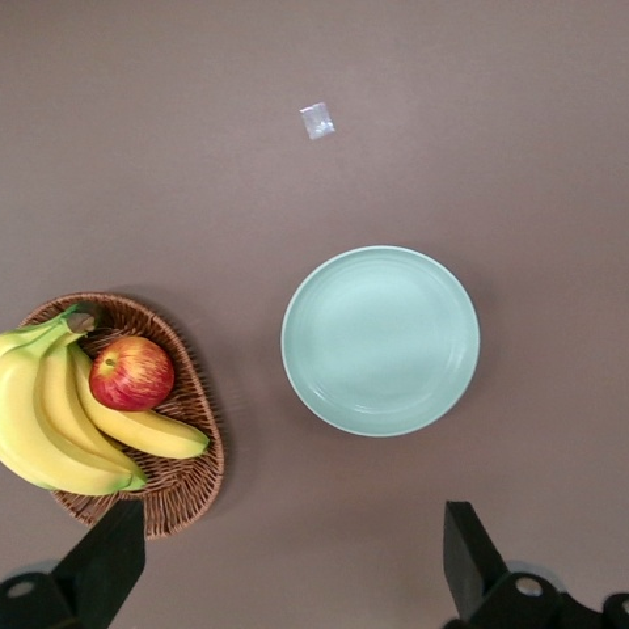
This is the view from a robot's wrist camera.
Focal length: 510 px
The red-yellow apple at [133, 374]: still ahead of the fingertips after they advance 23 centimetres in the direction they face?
yes
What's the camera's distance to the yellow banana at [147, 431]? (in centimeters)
51.2 centimetres
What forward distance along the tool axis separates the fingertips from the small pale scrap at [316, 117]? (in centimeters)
34.8 centimetres
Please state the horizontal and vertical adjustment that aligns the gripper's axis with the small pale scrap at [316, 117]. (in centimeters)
left: 0.1 centimetres, up: 22.9 centimetres
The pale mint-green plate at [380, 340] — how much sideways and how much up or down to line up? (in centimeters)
right: 6.5 centimetres, up: 0.9 centimetres
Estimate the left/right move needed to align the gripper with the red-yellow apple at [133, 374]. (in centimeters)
left: 17.3 centimetres
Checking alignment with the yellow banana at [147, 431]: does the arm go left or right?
left
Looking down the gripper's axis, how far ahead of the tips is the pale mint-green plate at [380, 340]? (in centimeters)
37.0 centimetres
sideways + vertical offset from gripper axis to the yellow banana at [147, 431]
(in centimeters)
left: 17.3 centimetres, down: 8.1 centimetres
